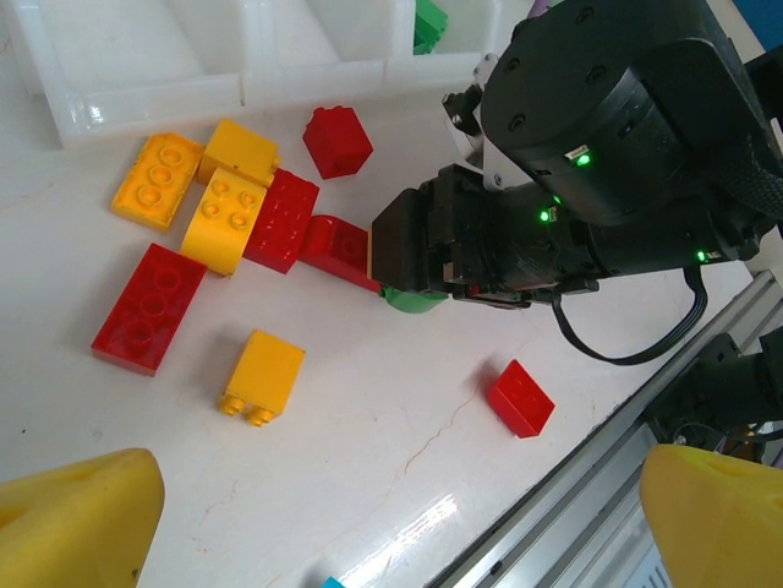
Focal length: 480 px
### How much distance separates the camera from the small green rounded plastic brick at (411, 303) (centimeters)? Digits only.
32.8

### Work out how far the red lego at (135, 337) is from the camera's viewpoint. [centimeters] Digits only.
23.9

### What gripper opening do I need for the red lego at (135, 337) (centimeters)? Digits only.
3.1

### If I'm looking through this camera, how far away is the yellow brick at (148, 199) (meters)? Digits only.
0.280

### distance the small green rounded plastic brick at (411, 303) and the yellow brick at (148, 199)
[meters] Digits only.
0.174

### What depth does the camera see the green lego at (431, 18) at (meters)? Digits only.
0.438

